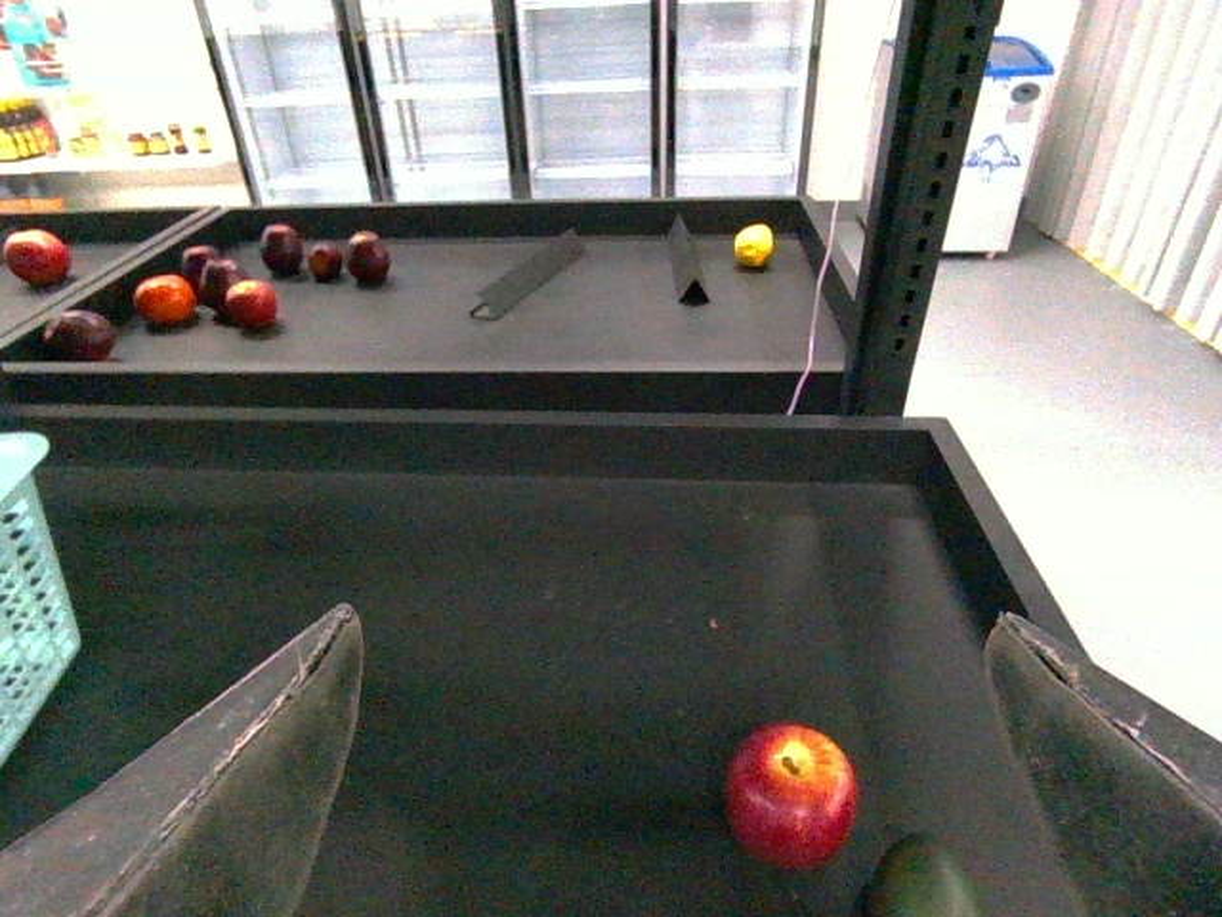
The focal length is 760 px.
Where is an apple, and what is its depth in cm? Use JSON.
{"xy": [791, 793], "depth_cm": 44.1}
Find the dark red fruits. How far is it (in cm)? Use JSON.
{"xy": [251, 302], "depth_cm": 116.6}
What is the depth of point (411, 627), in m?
0.65
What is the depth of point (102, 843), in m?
0.06
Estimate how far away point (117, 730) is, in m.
0.55
